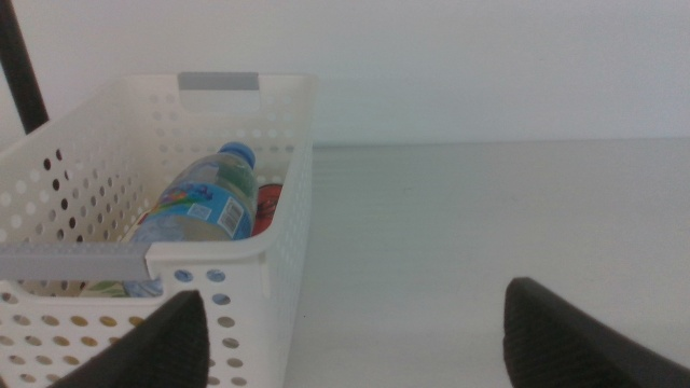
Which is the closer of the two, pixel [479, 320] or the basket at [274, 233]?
basket at [274, 233]

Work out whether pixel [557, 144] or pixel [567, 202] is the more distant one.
pixel [557, 144]

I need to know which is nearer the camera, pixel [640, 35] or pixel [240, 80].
pixel [240, 80]

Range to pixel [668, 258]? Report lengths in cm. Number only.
42.9

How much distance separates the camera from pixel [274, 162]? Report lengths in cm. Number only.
49.4

